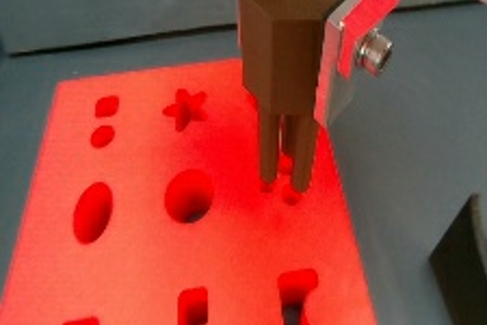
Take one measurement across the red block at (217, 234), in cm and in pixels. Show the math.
Actual size ≈ 22.8 cm
Endpoints: (20, 234), (351, 234)
Size in pixels = 351 - 20 = 331 px
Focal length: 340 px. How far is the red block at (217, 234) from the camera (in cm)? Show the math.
Depth = focal length · actual size / size in pixels = 340 · 22.8 / 331 = 23.4 cm
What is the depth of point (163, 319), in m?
0.21
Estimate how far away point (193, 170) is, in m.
0.26
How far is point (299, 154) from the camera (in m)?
0.18
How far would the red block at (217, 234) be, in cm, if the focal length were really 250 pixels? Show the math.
Depth = focal length · actual size / size in pixels = 250 · 22.8 / 331 = 17.2 cm
